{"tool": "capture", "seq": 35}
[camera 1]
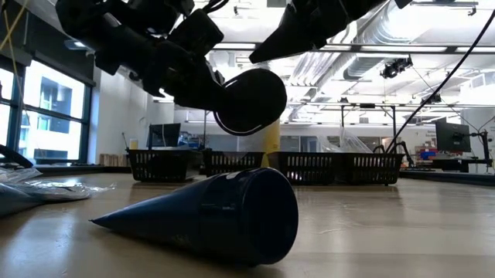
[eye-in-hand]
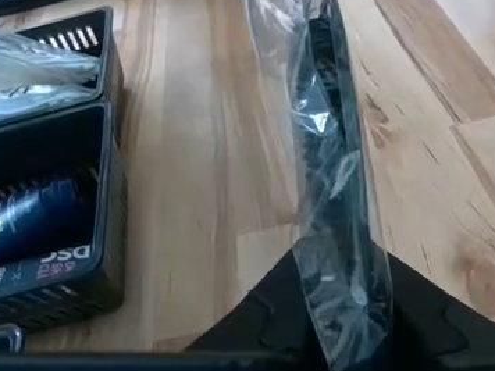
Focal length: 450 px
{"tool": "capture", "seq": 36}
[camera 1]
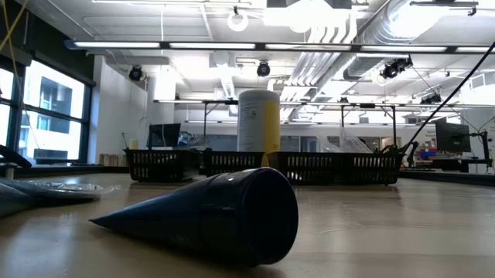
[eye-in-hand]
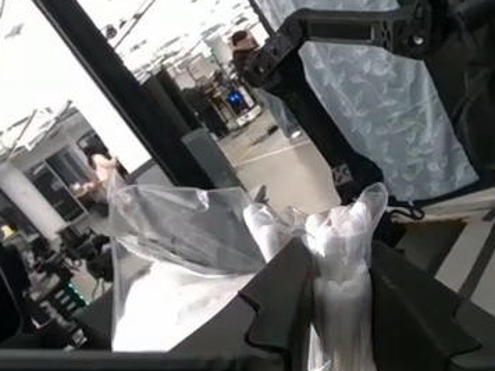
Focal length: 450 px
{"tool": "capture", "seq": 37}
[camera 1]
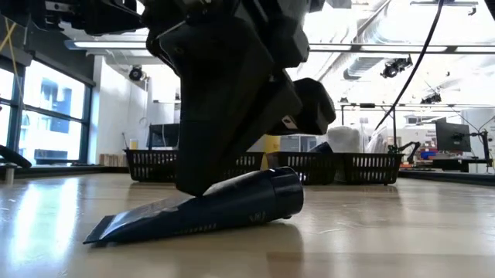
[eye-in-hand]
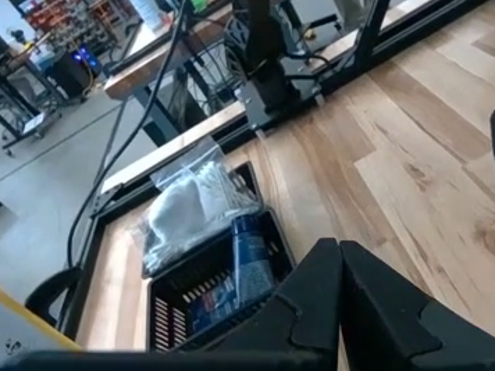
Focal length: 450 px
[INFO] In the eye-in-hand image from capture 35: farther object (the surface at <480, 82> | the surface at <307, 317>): The surface at <480, 82>
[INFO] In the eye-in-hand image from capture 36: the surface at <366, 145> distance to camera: 264.4 cm
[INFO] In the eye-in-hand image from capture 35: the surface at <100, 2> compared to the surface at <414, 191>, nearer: The surface at <414, 191>
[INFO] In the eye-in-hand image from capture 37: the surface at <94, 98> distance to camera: 547.8 cm
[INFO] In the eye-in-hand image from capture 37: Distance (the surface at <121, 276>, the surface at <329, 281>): 59.8 cm
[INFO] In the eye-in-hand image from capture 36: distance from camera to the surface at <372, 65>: 236.2 cm
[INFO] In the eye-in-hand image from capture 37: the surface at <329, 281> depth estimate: 7.9 cm
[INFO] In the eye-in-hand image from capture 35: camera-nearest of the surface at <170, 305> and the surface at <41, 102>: The surface at <170, 305>
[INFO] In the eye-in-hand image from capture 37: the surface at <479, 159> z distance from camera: 42.6 cm
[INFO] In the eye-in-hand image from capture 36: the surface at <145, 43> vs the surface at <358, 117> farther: The surface at <145, 43>
